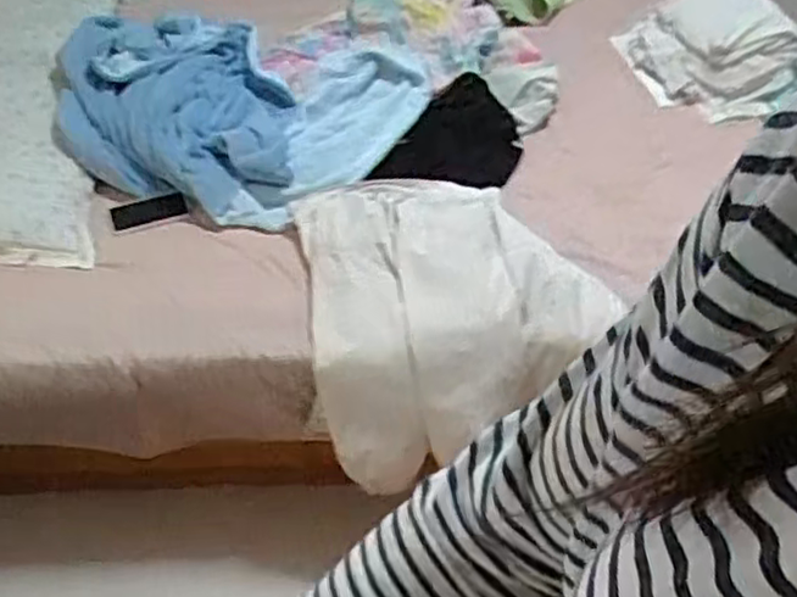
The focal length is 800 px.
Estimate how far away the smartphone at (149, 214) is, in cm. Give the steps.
Edges: (110, 220), (186, 201)
Real size parallel to the image plane: about 15.8 cm
Size in the image = sqrt((186 - 110)^2 + (220 - 201)^2) = 78 px
Distance from the camera = focal length * real size / size in the image = 800 * 15.8 / 78 = 162.1 cm
